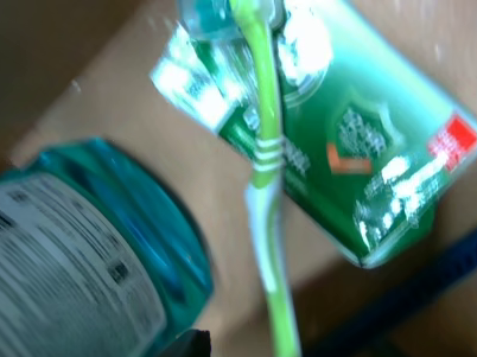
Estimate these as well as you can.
After the wrist spins the camera half a turn around its viewing axis, where would the green packet near column 385, row 140 be relative to the bottle near column 61, row 276: right or left?
left
Suppose wrapping paper unrolled sideways across the frame reached the bottle near column 61, row 276 first and the green packet near column 385, row 140 second. Which edge, left or right, did it start at?
left
